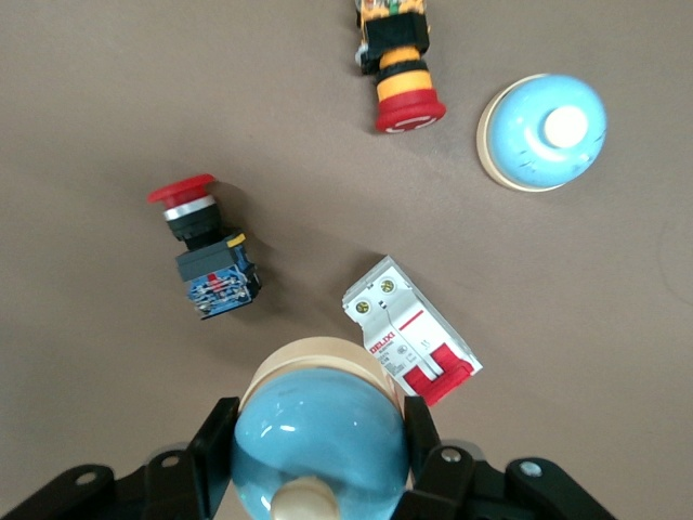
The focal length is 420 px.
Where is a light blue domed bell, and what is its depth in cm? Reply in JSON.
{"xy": [543, 129], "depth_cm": 20.5}
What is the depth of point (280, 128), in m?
0.25
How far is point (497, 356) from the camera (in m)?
0.27
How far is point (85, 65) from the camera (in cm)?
24.2
